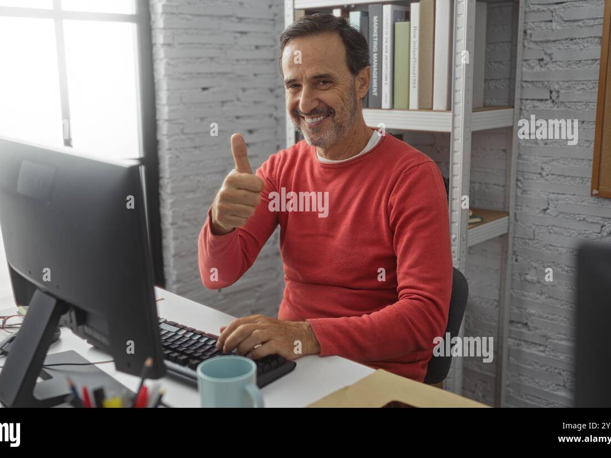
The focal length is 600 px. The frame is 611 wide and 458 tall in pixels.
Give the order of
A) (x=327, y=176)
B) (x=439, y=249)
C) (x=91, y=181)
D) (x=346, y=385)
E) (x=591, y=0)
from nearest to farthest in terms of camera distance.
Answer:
(x=91, y=181)
(x=346, y=385)
(x=439, y=249)
(x=327, y=176)
(x=591, y=0)

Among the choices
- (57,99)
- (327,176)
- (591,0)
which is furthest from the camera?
(57,99)

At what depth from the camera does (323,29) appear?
1611 mm

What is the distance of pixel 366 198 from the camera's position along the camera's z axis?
1541mm

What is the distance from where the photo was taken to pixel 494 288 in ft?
7.63

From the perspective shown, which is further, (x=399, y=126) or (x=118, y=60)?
(x=118, y=60)

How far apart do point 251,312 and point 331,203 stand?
58.1 inches

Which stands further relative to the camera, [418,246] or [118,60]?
[118,60]

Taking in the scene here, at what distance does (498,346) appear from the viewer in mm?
2345

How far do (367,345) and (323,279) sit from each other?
1.09ft

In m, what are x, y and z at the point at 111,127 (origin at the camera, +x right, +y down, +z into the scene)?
(-0.81, -0.42, 2.51)

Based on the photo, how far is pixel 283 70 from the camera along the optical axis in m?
1.68

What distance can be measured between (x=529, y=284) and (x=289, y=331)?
1.37 m

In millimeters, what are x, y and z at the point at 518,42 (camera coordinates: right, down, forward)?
(734, -644, 2089)

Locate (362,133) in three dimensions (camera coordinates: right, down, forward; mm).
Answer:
(158, -262, 1659)

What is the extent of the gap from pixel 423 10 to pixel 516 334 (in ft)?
4.05

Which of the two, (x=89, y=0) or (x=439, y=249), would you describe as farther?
(x=89, y=0)

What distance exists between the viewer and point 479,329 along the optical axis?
7.82ft

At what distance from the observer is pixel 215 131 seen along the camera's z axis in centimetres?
269

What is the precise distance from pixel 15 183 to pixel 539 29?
68.5 inches

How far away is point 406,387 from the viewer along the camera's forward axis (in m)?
1.03

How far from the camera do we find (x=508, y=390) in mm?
2365

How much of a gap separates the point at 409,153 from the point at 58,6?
1.54 meters
